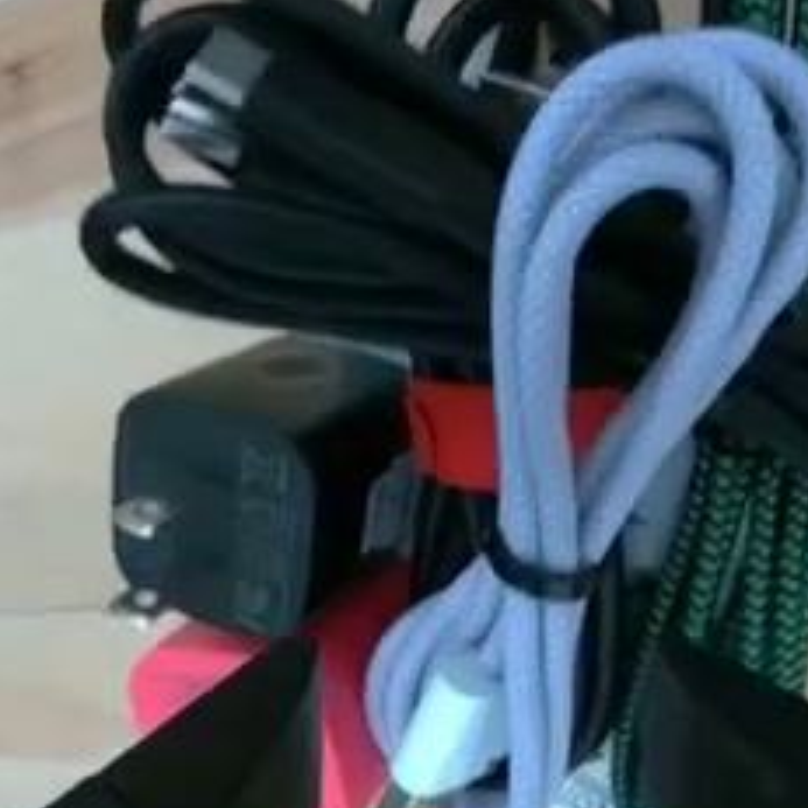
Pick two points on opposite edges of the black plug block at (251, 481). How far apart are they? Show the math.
Physical size ≈ 3.6 cm
Edge pixels: (113, 452), (369, 507)
Size in pixels = √((369 − 113)² + (507 − 452)²) = 262 px
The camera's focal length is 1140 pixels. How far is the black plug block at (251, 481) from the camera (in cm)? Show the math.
Distance = focal length × physical size / size in pixels = 1140 × 3.6 / 262 = 15.7 cm
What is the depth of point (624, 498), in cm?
11.7
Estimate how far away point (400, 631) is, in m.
0.141
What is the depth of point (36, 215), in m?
0.237
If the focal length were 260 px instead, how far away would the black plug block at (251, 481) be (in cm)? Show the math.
Distance = focal length × physical size / size in pixels = 260 × 3.6 / 262 = 3.6 cm
